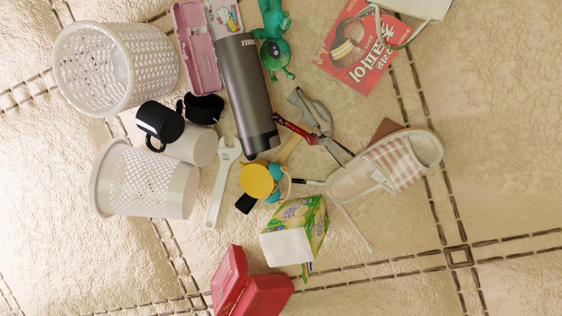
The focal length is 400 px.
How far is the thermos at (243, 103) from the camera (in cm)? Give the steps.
Edge pixels: (232, 35), (262, 152)
Actual size across the view ≈ 25.2 cm
Size in pixels = √((262 − 232)² + (152 − 35)²) = 121 px
Distance from the camera = focal length × actual size ÷ size in pixels = 400 × 25.2 ÷ 121 = 83.3 cm
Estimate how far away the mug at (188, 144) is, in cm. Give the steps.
Edge pixels: (167, 144), (212, 160)
Actual size across the view ≈ 11.0 cm
Size in pixels = √((212 − 167)² + (160 − 144)²) = 48 px
Distance from the camera = focal length × actual size ÷ size in pixels = 400 × 11.0 ÷ 48 = 91.7 cm
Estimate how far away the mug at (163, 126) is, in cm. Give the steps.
Edge pixels: (156, 101), (156, 152)
Actual size across the view ≈ 11.2 cm
Size in pixels = 152 − 101 = 51 px
Distance from the camera = focal length × actual size ÷ size in pixels = 400 × 11.2 ÷ 51 = 87.8 cm
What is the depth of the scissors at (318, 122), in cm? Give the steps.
Edge pixels: (272, 116), (345, 166)
Actual size across the view ≈ 18.4 cm
Size in pixels = √((345 − 272)² + (166 − 116)²) = 88 px
Distance from the camera = focal length × actual size ÷ size in pixels = 400 × 18.4 ÷ 88 = 83.6 cm
